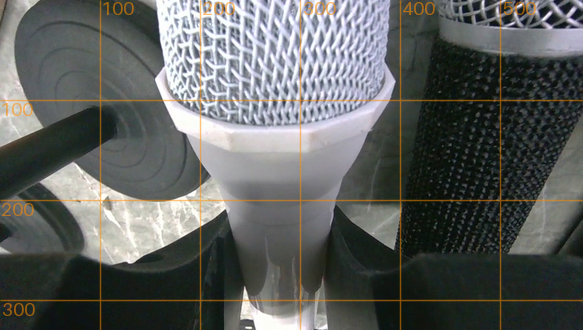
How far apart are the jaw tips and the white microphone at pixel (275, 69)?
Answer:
9.8 cm
